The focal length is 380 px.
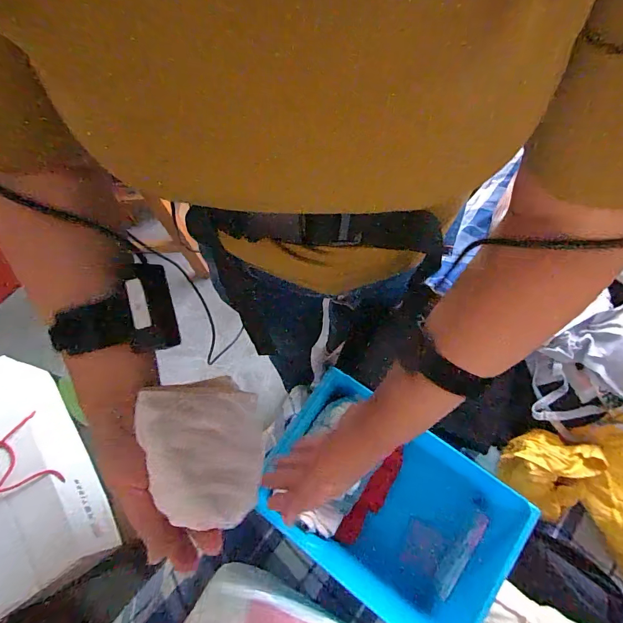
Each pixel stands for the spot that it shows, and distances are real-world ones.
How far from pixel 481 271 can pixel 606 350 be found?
342 millimetres

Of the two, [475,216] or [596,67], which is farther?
[475,216]

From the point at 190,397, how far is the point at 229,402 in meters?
0.032

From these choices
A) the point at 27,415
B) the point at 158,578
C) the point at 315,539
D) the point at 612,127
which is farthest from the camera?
the point at 27,415

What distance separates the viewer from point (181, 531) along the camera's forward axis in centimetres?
30.7

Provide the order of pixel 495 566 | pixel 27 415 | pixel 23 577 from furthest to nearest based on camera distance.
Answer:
pixel 27 415, pixel 23 577, pixel 495 566

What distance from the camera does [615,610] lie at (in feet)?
1.467

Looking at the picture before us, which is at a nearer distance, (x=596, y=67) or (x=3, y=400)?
(x=596, y=67)

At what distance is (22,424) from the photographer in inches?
29.09

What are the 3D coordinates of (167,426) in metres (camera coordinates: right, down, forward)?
(-0.107, 0.086, 0.284)

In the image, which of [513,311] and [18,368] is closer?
[513,311]

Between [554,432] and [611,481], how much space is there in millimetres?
88

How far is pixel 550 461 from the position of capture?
1.636ft

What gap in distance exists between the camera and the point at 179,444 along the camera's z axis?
11.07 inches

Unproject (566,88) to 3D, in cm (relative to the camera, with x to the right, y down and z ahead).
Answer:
(16.0, -14.0, 23.9)

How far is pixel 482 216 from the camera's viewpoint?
29.3 cm

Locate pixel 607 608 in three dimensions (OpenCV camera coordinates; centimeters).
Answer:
(35.0, 35.1, 45.1)

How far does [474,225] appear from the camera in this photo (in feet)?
0.974

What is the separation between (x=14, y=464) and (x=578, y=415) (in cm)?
95.2

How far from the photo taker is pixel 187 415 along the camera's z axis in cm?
29.3

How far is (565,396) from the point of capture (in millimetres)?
536

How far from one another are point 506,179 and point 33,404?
2.953 ft

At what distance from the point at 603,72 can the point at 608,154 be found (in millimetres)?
46
